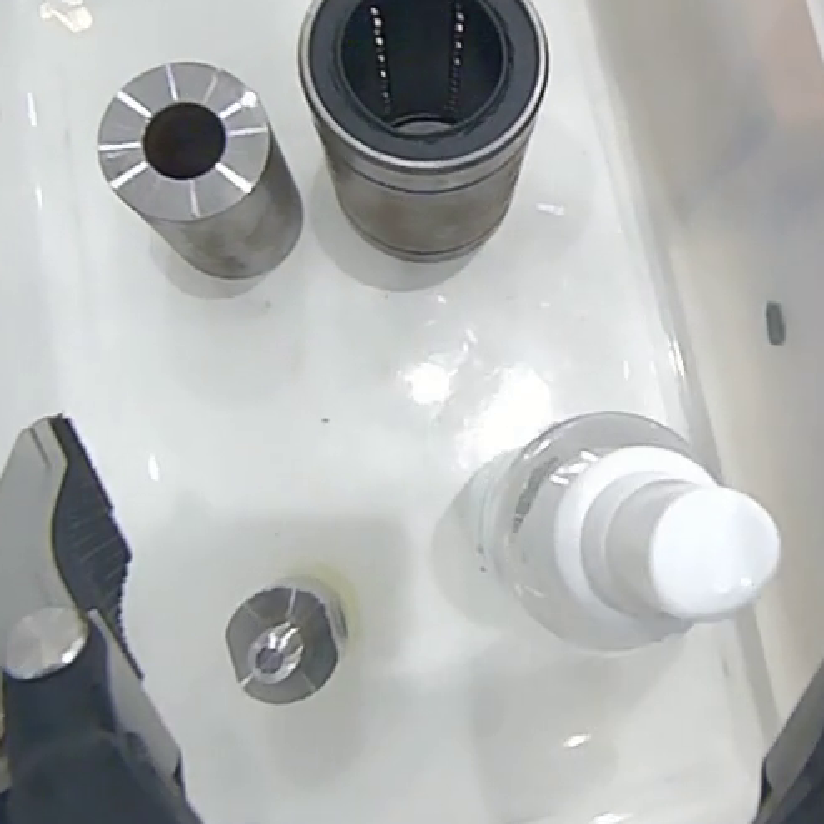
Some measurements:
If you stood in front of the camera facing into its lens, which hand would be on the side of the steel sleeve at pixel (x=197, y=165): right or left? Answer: right
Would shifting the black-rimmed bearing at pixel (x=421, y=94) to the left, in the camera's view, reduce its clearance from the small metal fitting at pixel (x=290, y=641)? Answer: yes
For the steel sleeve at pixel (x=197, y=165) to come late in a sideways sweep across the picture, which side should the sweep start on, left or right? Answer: right
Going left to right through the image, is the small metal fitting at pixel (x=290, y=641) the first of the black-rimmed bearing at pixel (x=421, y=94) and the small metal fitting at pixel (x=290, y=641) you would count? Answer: yes
